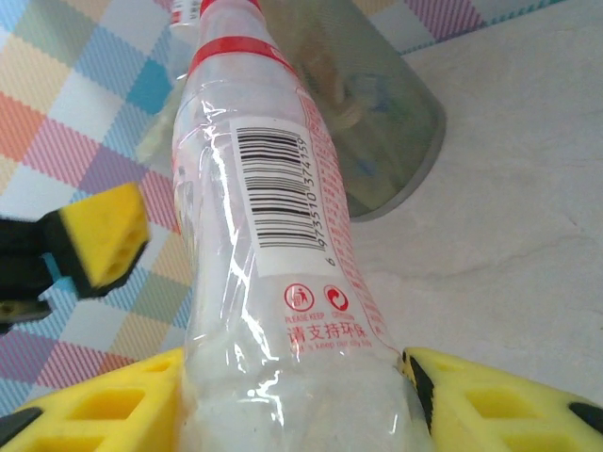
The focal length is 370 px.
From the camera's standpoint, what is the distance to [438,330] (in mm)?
353

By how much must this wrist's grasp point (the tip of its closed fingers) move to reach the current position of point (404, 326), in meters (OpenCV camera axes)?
(0.111, 0.069, 0.295)

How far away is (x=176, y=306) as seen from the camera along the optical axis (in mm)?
743

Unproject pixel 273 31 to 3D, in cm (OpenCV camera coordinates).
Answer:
(-2.0, -17.0, 32.0)

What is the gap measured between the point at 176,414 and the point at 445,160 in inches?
17.32

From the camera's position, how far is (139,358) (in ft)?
2.38

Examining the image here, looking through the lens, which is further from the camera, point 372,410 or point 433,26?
point 433,26

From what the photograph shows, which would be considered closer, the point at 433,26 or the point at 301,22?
the point at 301,22

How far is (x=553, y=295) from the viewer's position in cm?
28.8

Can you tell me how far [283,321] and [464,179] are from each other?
39.3cm

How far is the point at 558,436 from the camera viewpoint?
2.21 inches

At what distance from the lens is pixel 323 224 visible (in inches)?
3.49

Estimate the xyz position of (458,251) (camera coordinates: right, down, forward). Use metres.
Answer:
(0.164, 0.025, 0.375)

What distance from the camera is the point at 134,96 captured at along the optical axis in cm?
64.5

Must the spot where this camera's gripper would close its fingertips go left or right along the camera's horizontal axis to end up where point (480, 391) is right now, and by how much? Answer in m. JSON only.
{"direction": "right", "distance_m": 0.033}

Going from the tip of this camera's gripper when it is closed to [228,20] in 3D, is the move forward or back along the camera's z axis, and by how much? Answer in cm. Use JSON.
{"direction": "forward", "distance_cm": 3.9}

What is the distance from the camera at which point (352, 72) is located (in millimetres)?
379

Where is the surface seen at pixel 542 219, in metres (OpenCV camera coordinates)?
(0.214, -0.006, 0.320)

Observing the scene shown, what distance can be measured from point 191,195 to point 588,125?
1.232ft

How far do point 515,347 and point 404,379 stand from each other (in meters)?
0.28

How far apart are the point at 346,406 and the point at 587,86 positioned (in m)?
0.41

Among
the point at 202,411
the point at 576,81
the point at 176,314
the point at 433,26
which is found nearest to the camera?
the point at 202,411

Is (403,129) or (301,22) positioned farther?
(403,129)

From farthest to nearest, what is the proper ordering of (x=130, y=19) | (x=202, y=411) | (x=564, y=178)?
(x=130, y=19) > (x=564, y=178) > (x=202, y=411)

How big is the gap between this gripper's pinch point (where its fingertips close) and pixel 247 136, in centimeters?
6.0

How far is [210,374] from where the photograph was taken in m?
0.07
